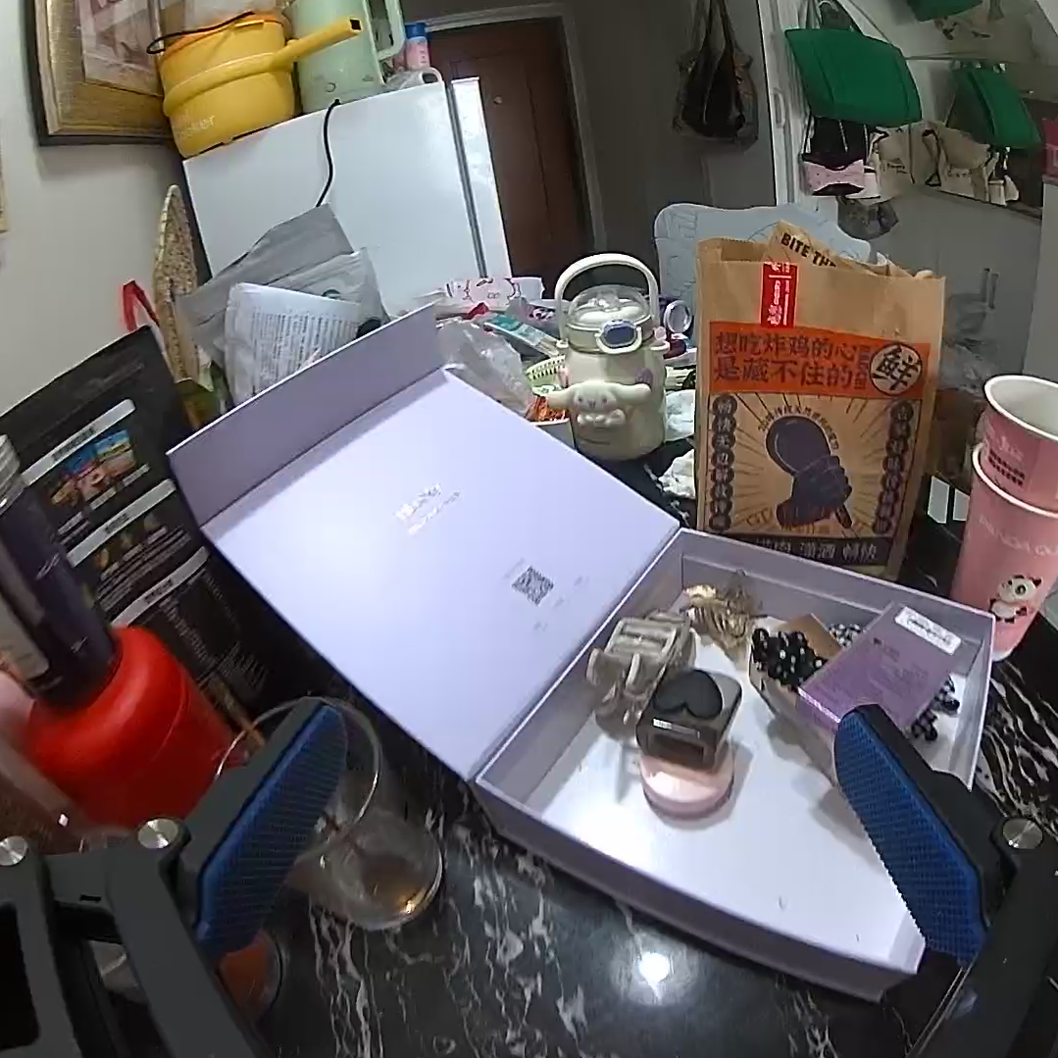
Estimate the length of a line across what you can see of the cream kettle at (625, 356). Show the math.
Actual span ~ 8.9 cm
Edges: (565, 356), (662, 356)
Span in the image = 662 - 565 = 97 px
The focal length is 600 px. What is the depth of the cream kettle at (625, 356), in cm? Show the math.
Depth = focal length * actual span / span in the image = 600 * 8.9 / 97 = 55.1 cm
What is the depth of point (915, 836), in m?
0.074
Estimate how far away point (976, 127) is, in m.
1.516
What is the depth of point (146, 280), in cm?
68.0
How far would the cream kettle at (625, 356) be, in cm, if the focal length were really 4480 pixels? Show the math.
Depth = focal length * actual span / span in the image = 4480 * 8.9 / 97 = 411.1 cm
